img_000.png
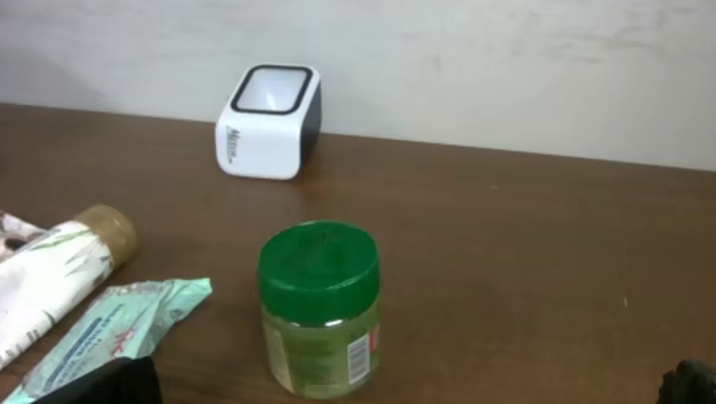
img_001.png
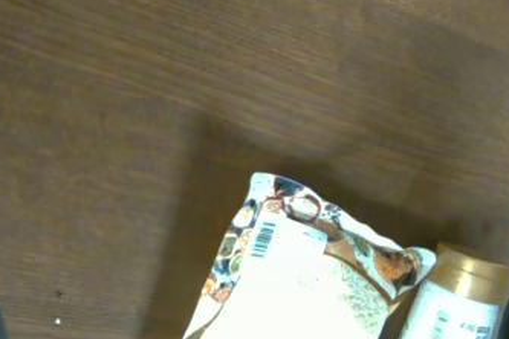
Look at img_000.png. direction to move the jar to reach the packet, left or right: left
